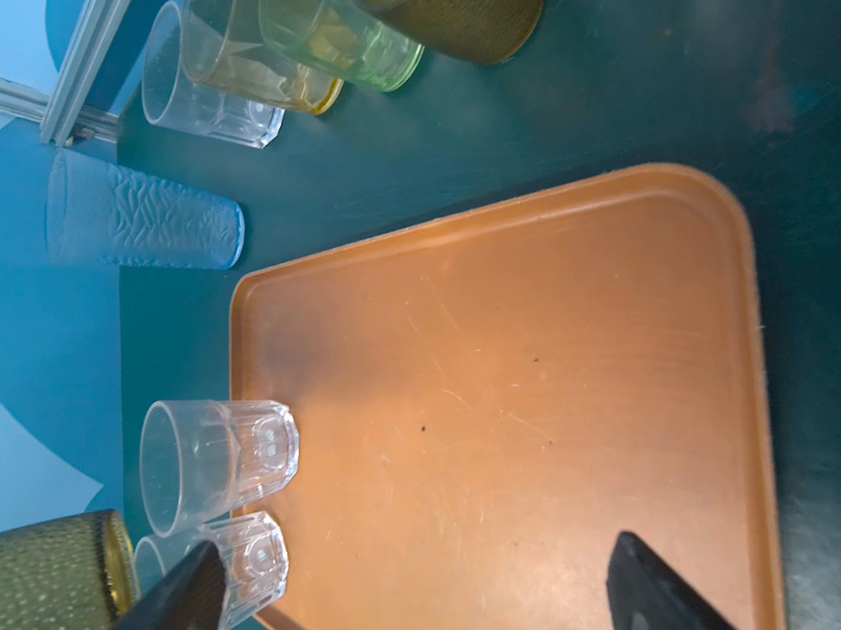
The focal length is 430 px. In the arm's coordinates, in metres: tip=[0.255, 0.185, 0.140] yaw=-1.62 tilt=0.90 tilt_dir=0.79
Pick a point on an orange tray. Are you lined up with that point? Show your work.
Orange tray: pixel (518, 395)
Going straight down, the gripper lands at: (599, 457)
Gap right in the picture ≈ -0.037 m
Gap up in the picture ≈ 0.023 m
Picture right, in the arm's axes = (cos(yaw), sin(yaw)) = (cos(-1.62), sin(-1.62)) = (-0.049, -0.999)
Picture up, in the arm's axes = (-sin(yaw), cos(yaw)) = (0.999, -0.049)
Move = gap right · picture right + gap up · picture up = -0.037 · (-0.049, -0.999) + 0.023 · (0.999, -0.049) = (0.025, 0.036) m
New position = tip + move = (0.255, 0.185) + (0.025, 0.036) = (0.280, 0.221) m
Distance to move = √(0.025² + 0.036²) = 0.044 m
Lined up (within 0.02 m)? 0.044 ≥ 0.02, so no
